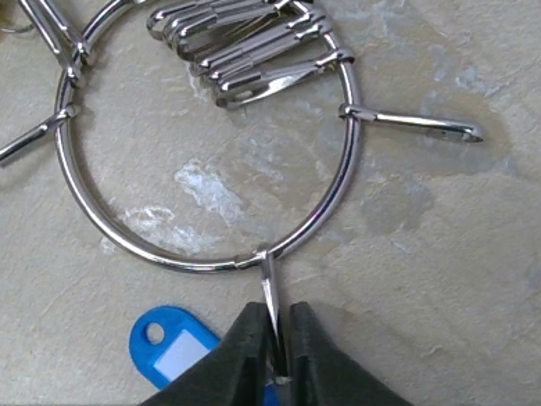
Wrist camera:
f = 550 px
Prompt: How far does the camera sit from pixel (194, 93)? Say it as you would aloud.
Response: Sixteen centimetres.

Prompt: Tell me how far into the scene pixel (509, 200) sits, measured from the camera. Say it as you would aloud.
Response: Fifteen centimetres.

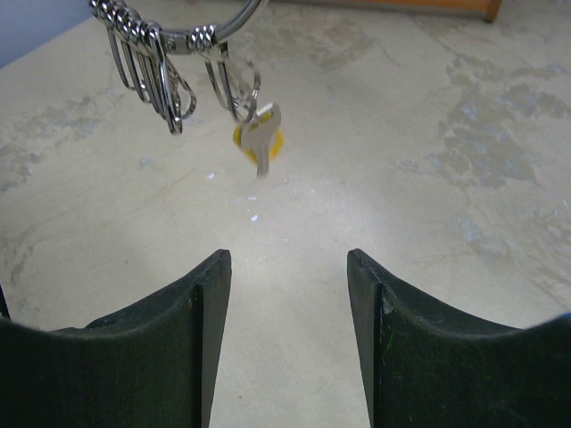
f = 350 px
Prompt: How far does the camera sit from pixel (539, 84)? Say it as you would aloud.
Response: Thirty-four centimetres.

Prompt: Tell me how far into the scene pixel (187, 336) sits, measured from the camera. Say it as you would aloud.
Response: Nine centimetres.

